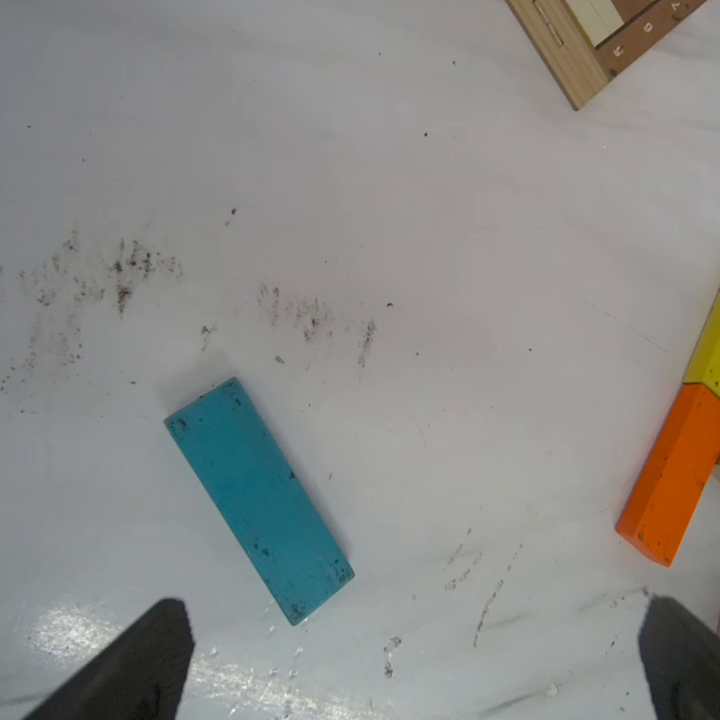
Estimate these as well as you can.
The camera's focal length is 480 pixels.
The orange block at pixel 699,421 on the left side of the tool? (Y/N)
N
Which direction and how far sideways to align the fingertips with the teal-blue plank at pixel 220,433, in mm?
Left: 75mm
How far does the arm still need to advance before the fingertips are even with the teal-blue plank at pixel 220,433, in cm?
8.6cm
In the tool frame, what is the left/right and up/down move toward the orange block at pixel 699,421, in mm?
Right: 152mm, down: 56mm
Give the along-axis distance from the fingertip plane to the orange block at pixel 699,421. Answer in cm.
15.2cm
